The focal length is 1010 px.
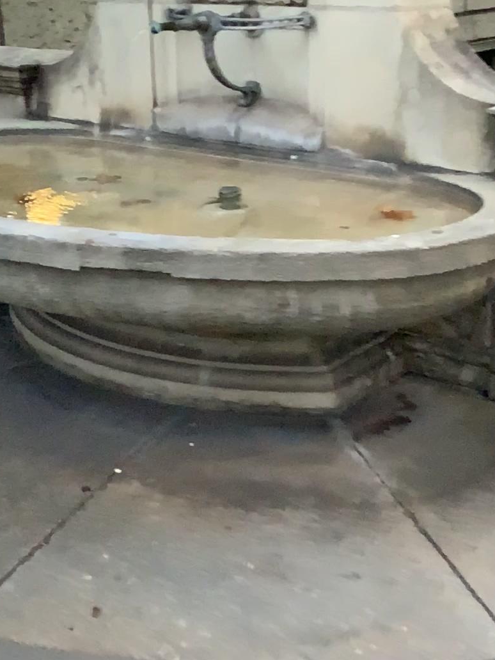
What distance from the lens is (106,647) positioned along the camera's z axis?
244cm

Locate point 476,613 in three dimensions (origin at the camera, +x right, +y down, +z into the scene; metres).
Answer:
(0.57, 0.70, 2.53)

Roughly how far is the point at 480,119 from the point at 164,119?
1524 mm

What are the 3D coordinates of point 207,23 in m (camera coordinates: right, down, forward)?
(-0.16, -1.24, 4.07)

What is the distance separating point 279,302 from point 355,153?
1228 millimetres

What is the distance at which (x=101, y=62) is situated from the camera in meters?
4.55

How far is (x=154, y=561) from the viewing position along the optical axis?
277 cm

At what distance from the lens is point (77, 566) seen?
108 inches

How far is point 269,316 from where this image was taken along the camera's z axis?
2878mm

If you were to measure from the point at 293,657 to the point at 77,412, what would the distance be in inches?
57.8

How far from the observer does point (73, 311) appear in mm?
3129

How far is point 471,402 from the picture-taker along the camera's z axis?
3641mm

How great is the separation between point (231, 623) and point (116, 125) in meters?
2.70

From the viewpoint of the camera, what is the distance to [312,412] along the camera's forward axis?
3547mm

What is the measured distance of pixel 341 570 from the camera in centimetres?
272

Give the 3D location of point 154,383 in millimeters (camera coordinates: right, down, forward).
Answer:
(-333, 191, 3661)
